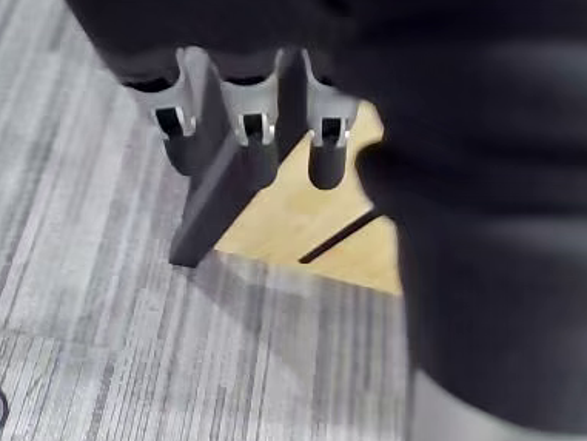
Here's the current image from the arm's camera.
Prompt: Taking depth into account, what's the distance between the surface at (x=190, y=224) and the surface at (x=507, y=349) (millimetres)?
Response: 510

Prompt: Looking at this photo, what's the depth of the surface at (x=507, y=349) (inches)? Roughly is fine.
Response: 3

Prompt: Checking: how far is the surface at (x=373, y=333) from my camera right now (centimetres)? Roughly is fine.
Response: 74

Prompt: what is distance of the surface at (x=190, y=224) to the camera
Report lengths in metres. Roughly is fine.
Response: 0.56

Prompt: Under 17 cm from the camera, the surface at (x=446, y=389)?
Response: yep

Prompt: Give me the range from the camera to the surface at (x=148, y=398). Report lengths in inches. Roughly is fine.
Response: 23

